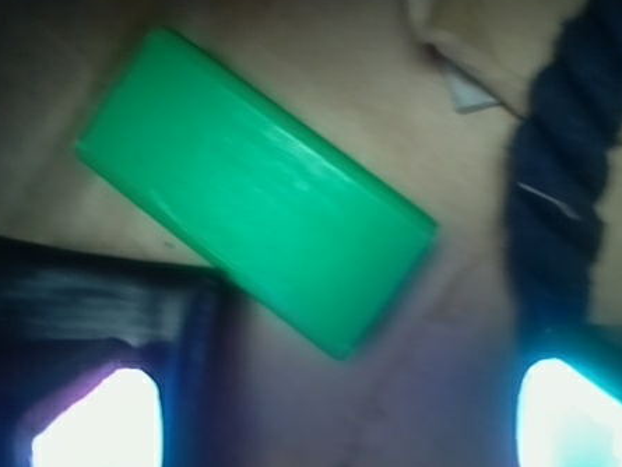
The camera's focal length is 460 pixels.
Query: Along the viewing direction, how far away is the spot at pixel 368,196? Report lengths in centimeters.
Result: 7.7 centimeters.
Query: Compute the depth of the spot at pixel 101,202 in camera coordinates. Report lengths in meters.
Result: 0.094 meters.
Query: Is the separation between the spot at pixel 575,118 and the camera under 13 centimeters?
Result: Yes.
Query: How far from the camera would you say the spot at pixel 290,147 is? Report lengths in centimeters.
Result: 7.9 centimeters.
